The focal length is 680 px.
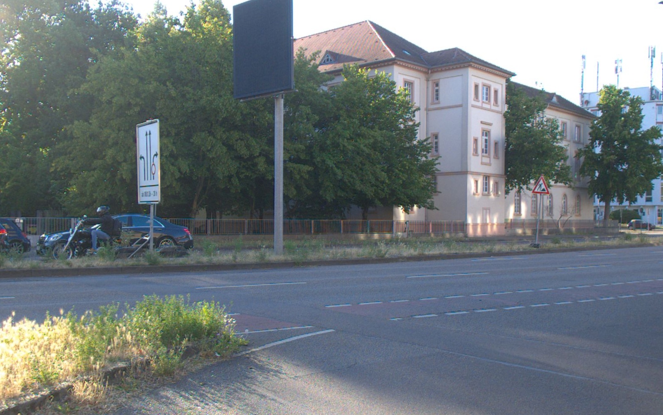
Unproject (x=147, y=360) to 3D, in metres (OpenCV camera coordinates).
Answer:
(-1.77, 1.40, 6.46)

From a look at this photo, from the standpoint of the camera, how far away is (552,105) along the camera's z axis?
71529 millimetres

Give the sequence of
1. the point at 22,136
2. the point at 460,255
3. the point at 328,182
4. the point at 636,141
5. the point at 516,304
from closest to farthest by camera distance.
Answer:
1. the point at 516,304
2. the point at 460,255
3. the point at 328,182
4. the point at 22,136
5. the point at 636,141

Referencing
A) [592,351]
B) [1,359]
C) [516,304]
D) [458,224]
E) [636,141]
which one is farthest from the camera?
[636,141]

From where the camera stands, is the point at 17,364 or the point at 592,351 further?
the point at 592,351

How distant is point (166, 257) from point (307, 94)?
22.4 meters

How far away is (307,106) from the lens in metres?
40.9

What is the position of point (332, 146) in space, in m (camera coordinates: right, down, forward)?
(0.07, -3.26, 38.22)

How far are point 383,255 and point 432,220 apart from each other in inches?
1333

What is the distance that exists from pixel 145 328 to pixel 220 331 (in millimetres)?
1150

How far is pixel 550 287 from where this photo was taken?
14.9 meters

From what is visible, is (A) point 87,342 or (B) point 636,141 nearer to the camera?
(A) point 87,342

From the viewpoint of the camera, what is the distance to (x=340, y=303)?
460 inches

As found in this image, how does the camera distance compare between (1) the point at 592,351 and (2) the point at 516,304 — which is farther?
(2) the point at 516,304

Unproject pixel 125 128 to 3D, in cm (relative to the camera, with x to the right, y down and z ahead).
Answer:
(-1047, -383, 3424)

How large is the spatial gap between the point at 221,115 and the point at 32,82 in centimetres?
1586

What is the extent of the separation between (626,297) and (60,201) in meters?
35.0

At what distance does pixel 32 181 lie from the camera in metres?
41.0

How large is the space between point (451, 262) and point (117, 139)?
18906 mm

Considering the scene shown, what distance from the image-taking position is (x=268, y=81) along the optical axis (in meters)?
19.2

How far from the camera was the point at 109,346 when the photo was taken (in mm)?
6457

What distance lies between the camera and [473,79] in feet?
174

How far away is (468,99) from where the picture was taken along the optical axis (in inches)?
2062
